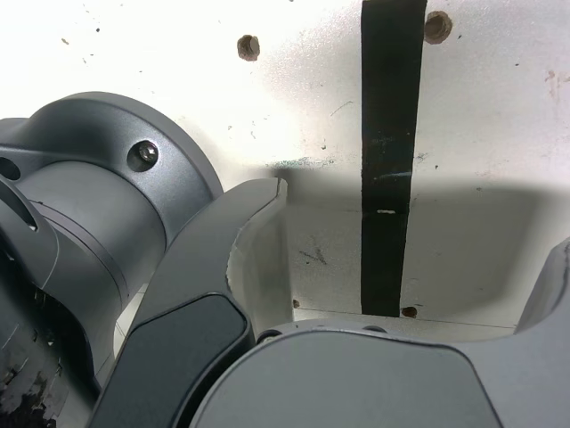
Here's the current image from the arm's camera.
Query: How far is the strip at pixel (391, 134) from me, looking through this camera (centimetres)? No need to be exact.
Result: 13
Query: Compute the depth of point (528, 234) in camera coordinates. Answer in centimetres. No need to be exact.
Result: 15
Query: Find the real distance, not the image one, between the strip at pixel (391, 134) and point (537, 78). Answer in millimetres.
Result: 49
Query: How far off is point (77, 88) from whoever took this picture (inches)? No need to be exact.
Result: 6
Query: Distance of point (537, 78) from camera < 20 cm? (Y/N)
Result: Y.
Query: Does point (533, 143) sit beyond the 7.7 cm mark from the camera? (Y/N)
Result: Y.
